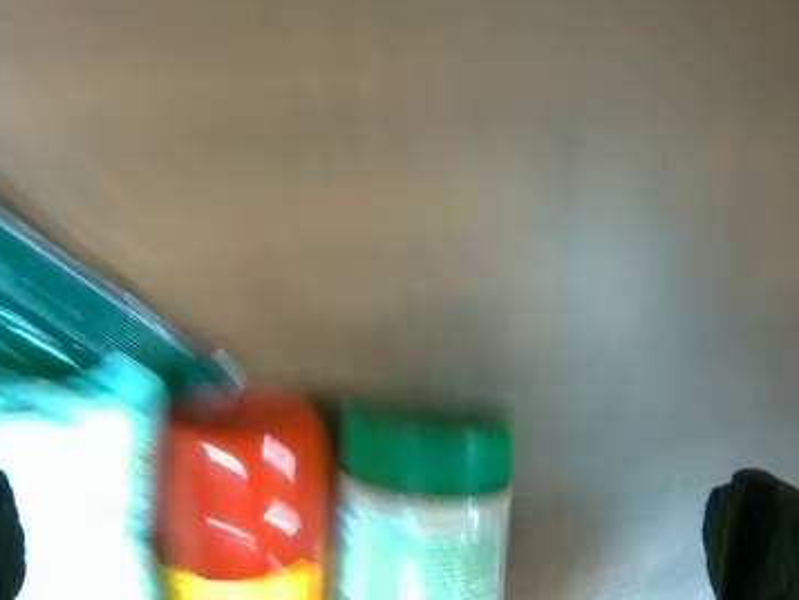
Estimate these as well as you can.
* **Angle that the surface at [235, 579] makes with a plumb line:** 78°
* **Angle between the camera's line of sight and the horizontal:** 71°
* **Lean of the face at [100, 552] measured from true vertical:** 82°
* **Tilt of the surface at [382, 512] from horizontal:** 47°
